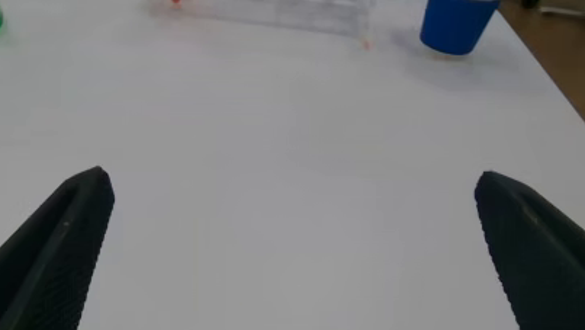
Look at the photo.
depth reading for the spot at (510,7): 289 cm.
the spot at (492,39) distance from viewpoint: 58 cm.
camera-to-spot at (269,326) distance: 25 cm.
